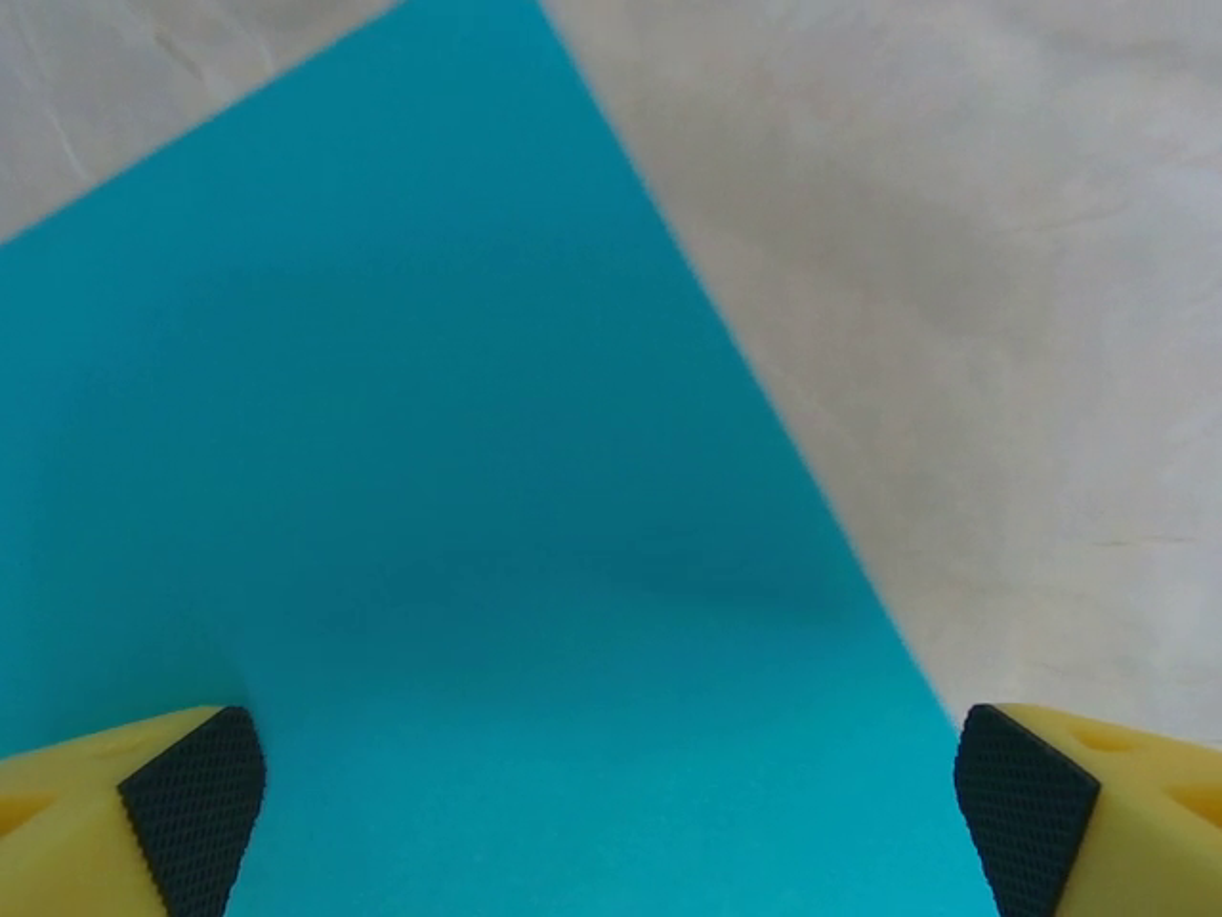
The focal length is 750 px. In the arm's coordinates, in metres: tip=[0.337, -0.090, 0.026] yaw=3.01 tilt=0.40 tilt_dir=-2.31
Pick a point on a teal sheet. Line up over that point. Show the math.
Teal sheet: at (442, 518)
Spot straight below the gripper: (588, 709)
Error right in the image ≈ -0.019 m
Error up in the image ≈ 0.028 m
Image right, in the arm's axes = (cos(yaw), sin(yaw)) = (cos(3.01), sin(3.01)) = (-0.991, 0.131)
Image up, in the arm's axes = (-sin(yaw), cos(yaw)) = (-0.131, -0.991)
Move = error right × image right + error up × image up = -0.019 × (-0.991, 0.131) + 0.028 × (-0.131, -0.991) = (0.015, -0.030) m
Target = tip + move = (0.337, -0.090) + (0.015, -0.030) = (0.352, -0.120) m
Distance to move = √(0.015² + (-0.030)²) = 0.034 m
Lined up already (within 0.02 m)? 0.034 ≥ 0.02, so no
